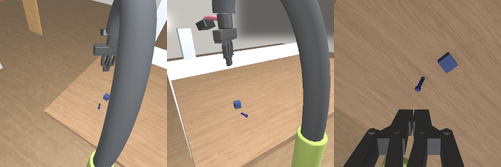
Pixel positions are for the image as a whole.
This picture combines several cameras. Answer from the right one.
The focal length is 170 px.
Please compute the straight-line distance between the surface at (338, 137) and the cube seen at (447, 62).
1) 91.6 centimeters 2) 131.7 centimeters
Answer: 2) 131.7 centimeters
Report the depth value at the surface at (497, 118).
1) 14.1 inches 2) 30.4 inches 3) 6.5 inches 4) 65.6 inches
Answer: 1) 14.1 inches
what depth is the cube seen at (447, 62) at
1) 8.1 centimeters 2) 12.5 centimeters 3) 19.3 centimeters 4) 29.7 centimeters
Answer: 4) 29.7 centimeters
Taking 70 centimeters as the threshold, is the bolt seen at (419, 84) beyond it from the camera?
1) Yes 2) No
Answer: 2) No
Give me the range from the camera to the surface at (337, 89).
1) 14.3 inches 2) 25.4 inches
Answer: 1) 14.3 inches
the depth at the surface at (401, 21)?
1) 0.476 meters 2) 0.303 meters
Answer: 2) 0.303 meters
